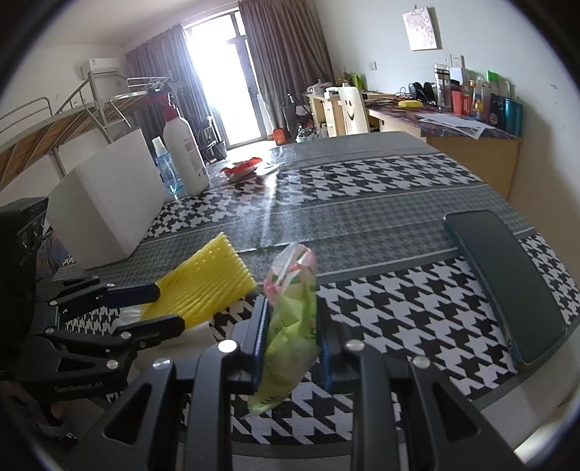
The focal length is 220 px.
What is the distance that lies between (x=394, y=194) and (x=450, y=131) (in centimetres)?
45.4

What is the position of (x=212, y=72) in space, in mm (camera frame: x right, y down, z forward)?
(-1302, -2914, 2690)

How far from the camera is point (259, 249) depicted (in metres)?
0.22

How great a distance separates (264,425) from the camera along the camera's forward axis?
0.320 ft

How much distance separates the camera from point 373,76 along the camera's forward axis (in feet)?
5.05

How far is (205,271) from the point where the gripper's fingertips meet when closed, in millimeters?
91

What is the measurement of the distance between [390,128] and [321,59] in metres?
3.14

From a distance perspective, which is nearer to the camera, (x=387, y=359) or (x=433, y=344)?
(x=387, y=359)

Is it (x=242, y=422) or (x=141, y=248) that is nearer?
(x=242, y=422)

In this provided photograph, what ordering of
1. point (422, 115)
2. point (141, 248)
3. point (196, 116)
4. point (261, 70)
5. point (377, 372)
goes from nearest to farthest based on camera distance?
point (377, 372) → point (141, 248) → point (422, 115) → point (261, 70) → point (196, 116)

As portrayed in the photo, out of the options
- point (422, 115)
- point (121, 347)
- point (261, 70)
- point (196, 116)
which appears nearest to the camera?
point (121, 347)

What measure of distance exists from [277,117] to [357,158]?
3.40 m

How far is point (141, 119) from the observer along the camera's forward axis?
282.2cm

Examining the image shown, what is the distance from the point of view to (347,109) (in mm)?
984

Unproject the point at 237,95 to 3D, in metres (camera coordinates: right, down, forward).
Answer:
(-0.882, -2.544, 3.027)

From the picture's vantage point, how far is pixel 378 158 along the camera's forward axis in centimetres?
33.2

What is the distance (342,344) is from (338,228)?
0.499 feet

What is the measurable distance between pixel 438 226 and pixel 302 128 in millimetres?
2952

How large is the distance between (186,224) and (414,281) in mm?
291

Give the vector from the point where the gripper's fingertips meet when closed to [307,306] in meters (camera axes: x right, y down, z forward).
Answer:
(0.006, -0.011, -0.035)

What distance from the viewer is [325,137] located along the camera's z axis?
2.25 meters

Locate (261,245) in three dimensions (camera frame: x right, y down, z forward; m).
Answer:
(-0.028, -0.001, 0.220)

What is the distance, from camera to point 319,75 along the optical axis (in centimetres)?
272.9

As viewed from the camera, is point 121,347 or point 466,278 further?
point 466,278

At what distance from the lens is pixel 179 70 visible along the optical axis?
241.2 cm

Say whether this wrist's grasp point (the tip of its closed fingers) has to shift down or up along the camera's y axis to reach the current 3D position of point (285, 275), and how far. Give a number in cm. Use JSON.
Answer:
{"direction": "up", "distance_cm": 2.2}

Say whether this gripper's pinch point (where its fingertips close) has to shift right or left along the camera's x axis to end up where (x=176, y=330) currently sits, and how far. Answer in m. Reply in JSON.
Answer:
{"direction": "left", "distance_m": 0.083}
